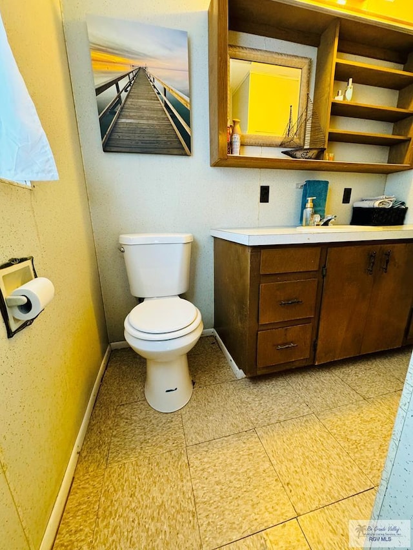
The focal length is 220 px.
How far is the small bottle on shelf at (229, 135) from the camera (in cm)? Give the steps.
Edges: (230, 120), (229, 154)
True size ~ 21.1 cm
Size in pixels = sqrt((230 - 229)**2 + (154 - 120)**2) = 34 px
Depth = focal length * true size / size in pixels = 220 * 21.1 / 34 = 136.5 cm
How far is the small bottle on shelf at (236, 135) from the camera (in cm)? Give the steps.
Edges: (236, 119), (236, 155)
True size ~ 23.0 cm
Size in pixels = 155 - 119 = 36 px
Depth = focal length * true size / size in pixels = 220 * 23.0 / 36 = 140.6 cm
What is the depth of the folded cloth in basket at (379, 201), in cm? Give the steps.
Edges: (352, 204), (405, 204)
True size ~ 37.6 cm
Size in pixels = 405 - 352 = 53 px
Depth = focal length * true size / size in pixels = 220 * 37.6 / 53 = 156.1 cm
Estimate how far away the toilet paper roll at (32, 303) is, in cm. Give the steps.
Edges: (10, 311), (54, 286)
True size ~ 13.6 cm
Size in pixels = sqrt((54 - 10)**2 + (311 - 286)**2) = 51 px
Depth = focal length * true size / size in pixels = 220 * 13.6 / 51 = 58.7 cm
